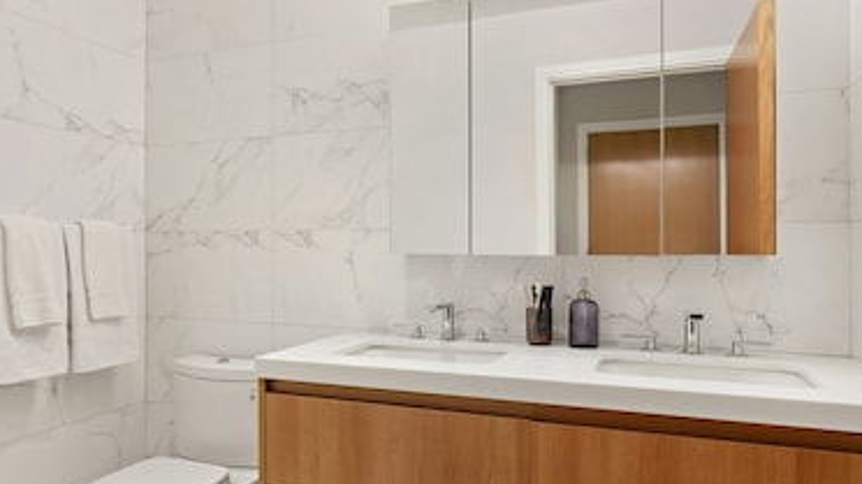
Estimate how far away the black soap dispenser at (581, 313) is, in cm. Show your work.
Edges: (583, 277), (583, 348)
Physical size ≈ 19.8 cm
Size in the image = 348 − 277 = 71 px
Focal length ≈ 680 px
Depth = focal length × physical size ÷ size in the image = 680 × 19.8 ÷ 71 = 189.6 cm
